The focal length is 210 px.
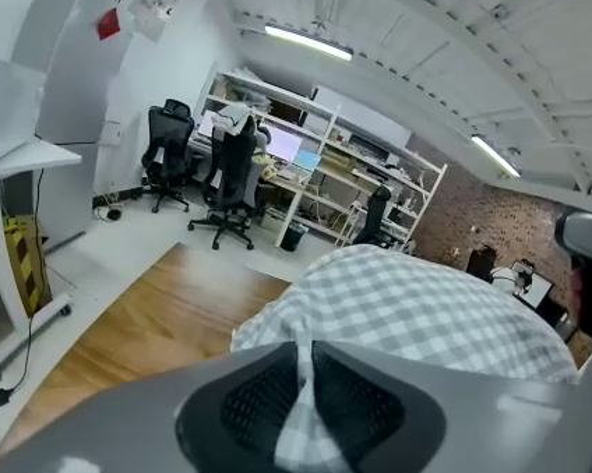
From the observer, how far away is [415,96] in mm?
2591

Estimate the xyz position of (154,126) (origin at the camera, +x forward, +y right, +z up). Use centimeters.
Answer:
(152.4, -122.6, 94.8)

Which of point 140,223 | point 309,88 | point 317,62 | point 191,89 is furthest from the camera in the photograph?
point 309,88

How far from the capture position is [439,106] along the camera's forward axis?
2593 millimetres

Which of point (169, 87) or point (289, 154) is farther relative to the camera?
point (289, 154)

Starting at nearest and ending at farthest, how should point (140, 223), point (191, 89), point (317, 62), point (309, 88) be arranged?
point (140, 223)
point (191, 89)
point (317, 62)
point (309, 88)

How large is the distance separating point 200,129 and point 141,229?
1588 millimetres

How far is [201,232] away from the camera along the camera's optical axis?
1925mm

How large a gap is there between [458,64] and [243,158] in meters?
2.591

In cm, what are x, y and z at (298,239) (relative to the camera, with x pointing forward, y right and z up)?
(224.5, 2.2, -2.8)

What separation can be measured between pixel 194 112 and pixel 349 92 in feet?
7.586

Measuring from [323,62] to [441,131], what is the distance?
224.6cm

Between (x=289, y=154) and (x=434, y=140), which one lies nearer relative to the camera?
(x=289, y=154)

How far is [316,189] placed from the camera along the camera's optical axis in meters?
2.919

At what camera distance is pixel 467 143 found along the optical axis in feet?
9.472

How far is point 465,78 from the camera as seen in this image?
1.750m

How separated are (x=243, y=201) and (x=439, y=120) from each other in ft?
11.039

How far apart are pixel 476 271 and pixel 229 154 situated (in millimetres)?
2921

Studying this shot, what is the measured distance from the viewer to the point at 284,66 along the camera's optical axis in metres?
2.816

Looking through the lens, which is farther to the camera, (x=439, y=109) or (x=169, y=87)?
(x=439, y=109)

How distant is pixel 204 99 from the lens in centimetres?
242.3

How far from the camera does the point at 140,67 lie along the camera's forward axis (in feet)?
3.922

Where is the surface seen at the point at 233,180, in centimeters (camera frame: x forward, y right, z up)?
(160.7, -48.8, 43.8)
